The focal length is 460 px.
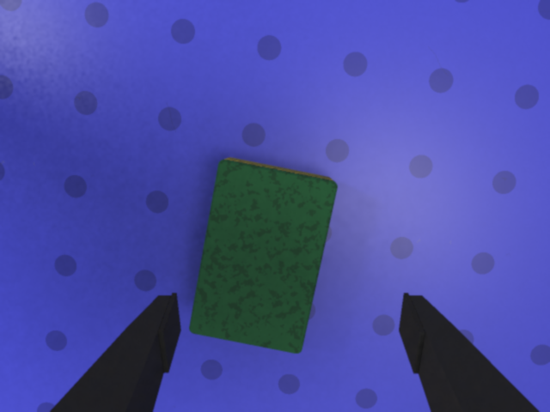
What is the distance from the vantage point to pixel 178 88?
0.245 m

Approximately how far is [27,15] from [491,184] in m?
0.260

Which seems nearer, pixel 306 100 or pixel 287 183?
pixel 287 183

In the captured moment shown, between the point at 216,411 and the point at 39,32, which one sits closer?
the point at 39,32

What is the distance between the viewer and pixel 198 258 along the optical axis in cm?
25.8

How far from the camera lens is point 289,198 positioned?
224mm

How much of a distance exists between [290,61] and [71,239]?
15.4 cm

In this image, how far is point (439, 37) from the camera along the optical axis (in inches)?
9.37

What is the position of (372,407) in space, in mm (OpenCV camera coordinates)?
(56, 117, 269)

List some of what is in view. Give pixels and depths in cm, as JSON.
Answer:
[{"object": "sponge", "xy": [262, 254], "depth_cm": 22.8}]

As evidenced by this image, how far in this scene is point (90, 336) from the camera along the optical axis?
266 millimetres

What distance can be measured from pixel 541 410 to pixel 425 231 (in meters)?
0.127

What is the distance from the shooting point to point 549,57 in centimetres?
23.8

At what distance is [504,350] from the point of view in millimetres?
262

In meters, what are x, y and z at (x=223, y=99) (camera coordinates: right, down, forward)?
(-0.027, -0.056, 0.245)

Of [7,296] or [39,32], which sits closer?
[39,32]

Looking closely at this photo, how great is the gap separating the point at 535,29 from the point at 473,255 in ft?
0.397

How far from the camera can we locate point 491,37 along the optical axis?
0.779 feet
